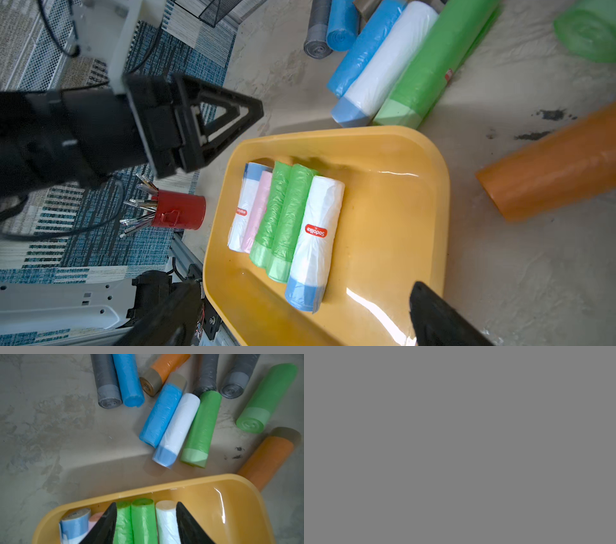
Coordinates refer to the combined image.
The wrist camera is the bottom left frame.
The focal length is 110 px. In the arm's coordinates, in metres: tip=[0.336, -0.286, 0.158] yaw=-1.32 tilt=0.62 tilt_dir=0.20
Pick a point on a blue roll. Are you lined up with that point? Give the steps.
Blue roll: pixel (160, 414)
Spot straight below the gripper: (145, 488)
Error right in the picture ≈ 0.030 m
Error up in the picture ≈ 0.124 m
Picture right, in the arm's axes = (cos(yaw), sin(yaw)) = (cos(-1.32), sin(-1.32)) = (0.248, -0.969)
Picture up, in the arm's axes = (-sin(yaw), cos(yaw)) = (0.969, 0.248)
Move = error right × picture right + error up × picture up = 0.030 × (0.248, -0.969) + 0.124 × (0.969, 0.248) = (0.128, 0.002) m
Goal = tip + move = (0.336, -0.286) + (0.128, 0.002) = (0.464, -0.284) m
Distance to move = √(0.128² + 0.002²) = 0.128 m
Lined up (within 0.02 m)? 0.128 ≥ 0.02, so no
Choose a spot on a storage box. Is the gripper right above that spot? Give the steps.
Storage box: pixel (238, 502)
Spot straight below the gripper: (145, 488)
Error right in the picture ≈ 0.179 m
Error up in the picture ≈ -0.034 m
Picture right, in the arm's axes = (cos(yaw), sin(yaw)) = (cos(-1.32), sin(-1.32)) = (0.248, -0.969)
Picture up, in the arm's axes = (-sin(yaw), cos(yaw)) = (0.969, 0.248)
Move = error right × picture right + error up × picture up = 0.179 × (0.248, -0.969) + (-0.034) × (0.969, 0.248) = (0.011, -0.182) m
Goal = tip + move = (0.336, -0.286) + (0.011, -0.182) = (0.347, -0.468) m
Distance to move = √(0.011² + (-0.182)²) = 0.182 m
Lined up (within 0.02 m)? 0.182 ≥ 0.02, so no
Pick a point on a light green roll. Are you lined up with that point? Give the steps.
Light green roll: pixel (266, 398)
Spot straight below the gripper: (145, 488)
Error right in the picture ≈ 0.248 m
Error up in the picture ≈ 0.157 m
Picture right, in the arm's axes = (cos(yaw), sin(yaw)) = (cos(-1.32), sin(-1.32)) = (0.248, -0.969)
Picture up, in the arm's axes = (-sin(yaw), cos(yaw)) = (0.969, 0.248)
Move = error right × picture right + error up × picture up = 0.248 × (0.248, -0.969) + 0.157 × (0.969, 0.248) = (0.214, -0.201) m
Goal = tip + move = (0.336, -0.286) + (0.214, -0.201) = (0.550, -0.487) m
Distance to move = √(0.214² + (-0.201)²) = 0.294 m
Lined up (within 0.02 m)? 0.294 ≥ 0.02, so no
